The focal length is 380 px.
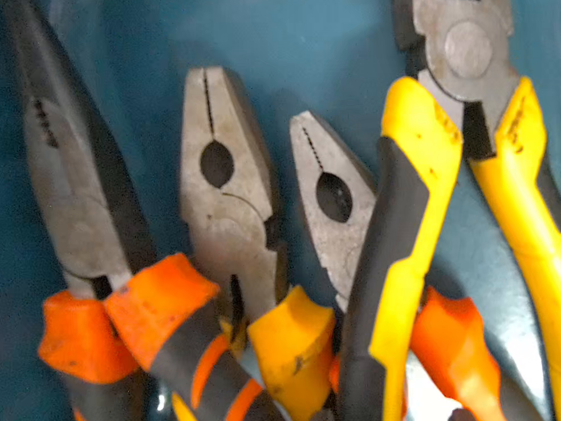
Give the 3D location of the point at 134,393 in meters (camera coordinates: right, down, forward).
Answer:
(-0.033, 0.042, 0.106)

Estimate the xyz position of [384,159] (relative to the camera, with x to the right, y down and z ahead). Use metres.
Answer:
(0.021, -0.010, 0.076)

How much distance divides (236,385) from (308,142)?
2.18 inches

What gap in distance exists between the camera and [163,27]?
0.116 m

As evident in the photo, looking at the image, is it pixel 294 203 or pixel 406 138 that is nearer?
pixel 406 138

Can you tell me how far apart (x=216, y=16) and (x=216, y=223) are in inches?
2.04

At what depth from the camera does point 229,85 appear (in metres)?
0.100

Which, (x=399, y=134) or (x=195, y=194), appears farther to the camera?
(x=195, y=194)

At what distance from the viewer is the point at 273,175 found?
0.342ft

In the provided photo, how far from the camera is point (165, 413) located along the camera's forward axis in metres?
0.116

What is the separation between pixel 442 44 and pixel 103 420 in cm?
11.1

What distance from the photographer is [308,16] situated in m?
0.104

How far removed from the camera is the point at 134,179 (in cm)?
12.5

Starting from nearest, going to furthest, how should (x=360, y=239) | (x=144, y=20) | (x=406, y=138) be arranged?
(x=406, y=138), (x=360, y=239), (x=144, y=20)

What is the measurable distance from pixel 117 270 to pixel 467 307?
83 millimetres

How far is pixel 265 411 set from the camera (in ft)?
0.294

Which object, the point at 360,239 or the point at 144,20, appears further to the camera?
the point at 144,20

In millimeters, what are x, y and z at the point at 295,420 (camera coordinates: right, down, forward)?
(5, 50, 99)

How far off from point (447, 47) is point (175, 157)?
8.0 centimetres

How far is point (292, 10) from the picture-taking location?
10.5cm

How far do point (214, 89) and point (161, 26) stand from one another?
2.9 cm

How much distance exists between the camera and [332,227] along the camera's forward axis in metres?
0.098

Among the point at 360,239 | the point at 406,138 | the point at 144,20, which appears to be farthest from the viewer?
the point at 144,20
